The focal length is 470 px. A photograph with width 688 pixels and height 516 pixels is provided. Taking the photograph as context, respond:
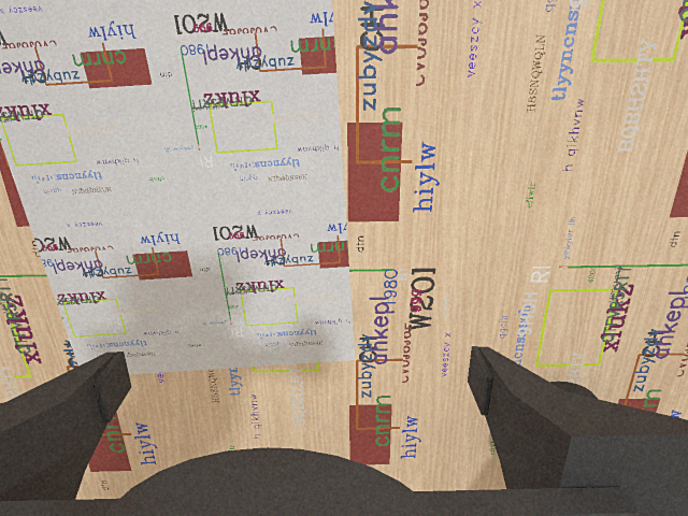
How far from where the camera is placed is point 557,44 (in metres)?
0.274

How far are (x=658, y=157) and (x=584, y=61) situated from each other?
8.3 cm

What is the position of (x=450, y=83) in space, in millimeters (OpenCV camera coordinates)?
(65, -105, 282)

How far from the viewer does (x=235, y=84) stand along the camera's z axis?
0.919ft

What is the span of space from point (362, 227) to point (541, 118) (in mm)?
132

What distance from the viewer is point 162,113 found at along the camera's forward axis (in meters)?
0.286

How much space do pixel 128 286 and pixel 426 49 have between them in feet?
0.828

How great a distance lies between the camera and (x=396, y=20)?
268mm

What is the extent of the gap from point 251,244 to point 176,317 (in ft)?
0.267

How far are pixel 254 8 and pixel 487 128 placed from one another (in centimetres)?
15.6

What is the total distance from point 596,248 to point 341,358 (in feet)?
0.657

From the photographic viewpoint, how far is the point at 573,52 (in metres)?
0.276

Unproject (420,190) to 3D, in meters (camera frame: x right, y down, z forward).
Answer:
(0.051, -0.044, 0.308)

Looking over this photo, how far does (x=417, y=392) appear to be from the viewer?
0.372 m

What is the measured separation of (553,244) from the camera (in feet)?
1.063

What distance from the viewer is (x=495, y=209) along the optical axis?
313mm

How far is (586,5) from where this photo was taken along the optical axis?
26.6cm

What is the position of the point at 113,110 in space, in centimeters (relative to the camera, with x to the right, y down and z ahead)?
(-14.0, -8.9, 28.5)
